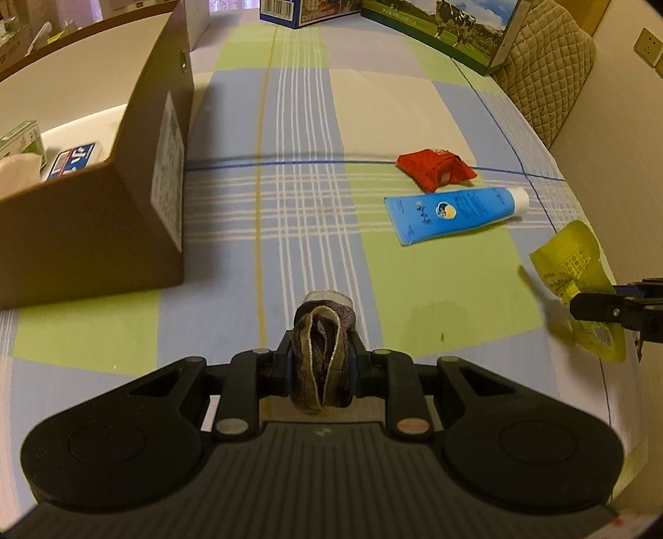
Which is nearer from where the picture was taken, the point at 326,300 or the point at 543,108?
the point at 326,300

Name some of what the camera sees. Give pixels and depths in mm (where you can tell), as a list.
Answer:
- green carton (22, 138)
- open brown cardboard box (124, 199): 107 mm
- blue-and-white pack (74, 159): 189 mm
- white cap (520, 200): 231 mm
- red packet (435, 167): 240 mm

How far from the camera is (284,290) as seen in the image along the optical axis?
197mm

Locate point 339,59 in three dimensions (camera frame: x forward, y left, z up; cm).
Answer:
(34.6, -2.1, 27.0)

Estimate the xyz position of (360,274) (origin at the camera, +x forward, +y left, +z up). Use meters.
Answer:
(0.208, -0.025, -0.008)

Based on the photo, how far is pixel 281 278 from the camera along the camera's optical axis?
0.200 m

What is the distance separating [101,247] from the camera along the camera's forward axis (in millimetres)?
128

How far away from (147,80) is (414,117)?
0.884 feet

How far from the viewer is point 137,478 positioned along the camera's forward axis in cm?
3.8

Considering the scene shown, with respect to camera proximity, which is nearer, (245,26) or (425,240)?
(425,240)

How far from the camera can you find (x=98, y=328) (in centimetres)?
16.5

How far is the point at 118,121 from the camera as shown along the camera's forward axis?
0.253 m

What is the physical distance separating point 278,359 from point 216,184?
0.566 ft

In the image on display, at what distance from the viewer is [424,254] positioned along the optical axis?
22.1 centimetres

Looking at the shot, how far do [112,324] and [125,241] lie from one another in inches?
3.03

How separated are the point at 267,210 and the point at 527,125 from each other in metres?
0.389

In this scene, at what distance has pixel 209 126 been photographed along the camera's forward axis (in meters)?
0.260
